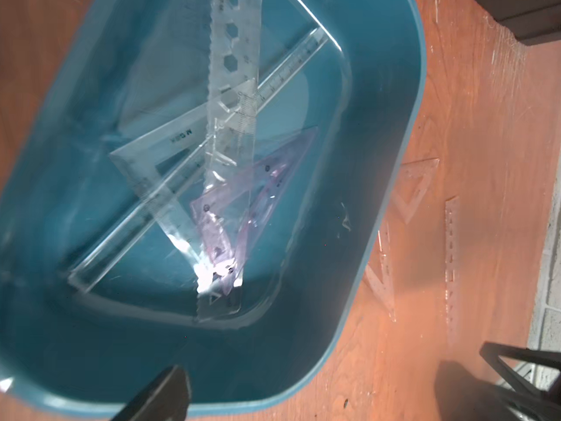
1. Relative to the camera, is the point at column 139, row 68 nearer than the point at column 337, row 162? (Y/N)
Y
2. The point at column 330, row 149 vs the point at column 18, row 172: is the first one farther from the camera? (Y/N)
Y
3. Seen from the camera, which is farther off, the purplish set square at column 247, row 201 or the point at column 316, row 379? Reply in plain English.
It would be the point at column 316, row 379.
